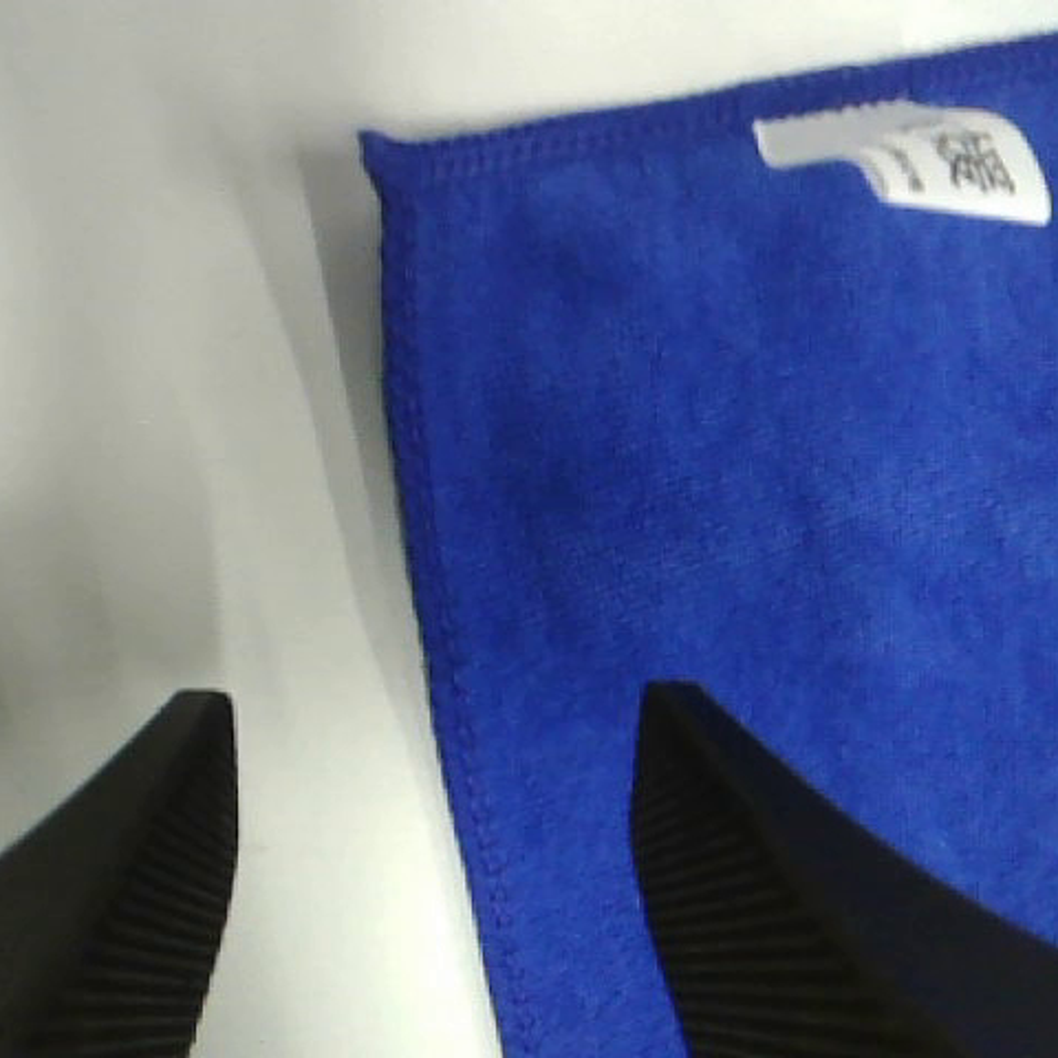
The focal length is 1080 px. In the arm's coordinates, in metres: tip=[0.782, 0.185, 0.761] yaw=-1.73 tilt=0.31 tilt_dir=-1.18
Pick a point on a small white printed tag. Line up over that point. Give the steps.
Small white printed tag: at (953, 159)
Where the gripper would land: (360, 655)
Error right in the picture ≈ 0.087 m
Error up in the picture ≈ 0.071 m
Picture right, in the arm's axes = (cos(yaw), sin(yaw)) = (cos(-1.73), sin(-1.73)) = (-0.159, -0.987)
Picture up, in the arm's axes = (-sin(yaw), cos(yaw)) = (0.987, -0.159)
Move = error right × picture right + error up × picture up = 0.087 × (-0.159, -0.987) + 0.071 × (0.987, -0.159) = (0.056, -0.097) m
Goal = tip + move = (0.782, 0.185) + (0.056, -0.097) = (0.838, 0.088) m
Length of the move = √(0.056² + (-0.097)²) = 0.112 m
Already lined up (within 0.02 m)? 0.112 ≥ 0.02, so no
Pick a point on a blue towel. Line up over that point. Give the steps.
Blue towel: at (752, 430)
Where the gripper would land: (360, 655)
Error right in the picture ≈ 0.060 m
Error up in the picture ≈ 0.031 m
Picture right, in the arm's axes = (cos(yaw), sin(yaw)) = (cos(-1.73), sin(-1.73)) = (-0.159, -0.987)
Picture up, in the arm's axes = (-sin(yaw), cos(yaw)) = (0.987, -0.159)
Move = error right × picture right + error up × picture up = 0.060 × (-0.159, -0.987) + 0.031 × (0.987, -0.159) = (0.021, -0.064) m
Goal = tip + move = (0.782, 0.185) + (0.021, -0.064) = (0.803, 0.121) m
Length of the move = √(0.021² + (-0.064)²) = 0.067 m
Already lined up (within 0.02 m)? 0.067 ≥ 0.02, so no
